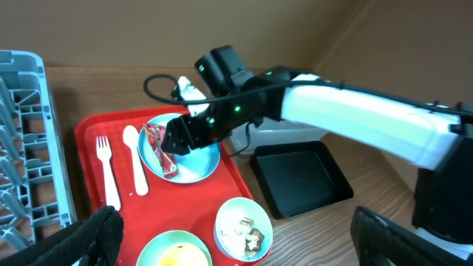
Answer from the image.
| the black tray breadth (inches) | 7.1 |
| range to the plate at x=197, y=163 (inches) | 21.5 |
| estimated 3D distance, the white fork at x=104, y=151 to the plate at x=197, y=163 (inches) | 7.5 |
